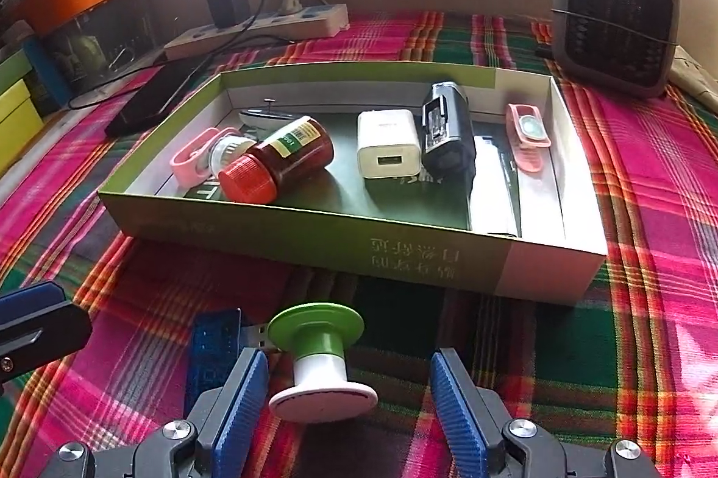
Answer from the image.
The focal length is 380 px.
> I want the one farther from the camera, the white charger or the blue translucent USB meter. Answer in a sentence.
Between the white charger and the blue translucent USB meter, the one lying at greater depth is the white charger.
> Is the white charger's width under 6 centimeters?
Yes
> Farther one, the shallow green box or the red-capped bottle? Answer in a sentence.
Depth comparison of the shallow green box and the red-capped bottle: the farther is the red-capped bottle.
> How far into the scene is the small grey heater, counting from the camera? Answer in a sentence.
From where the picture was taken, the small grey heater is about 19.7 centimeters away.
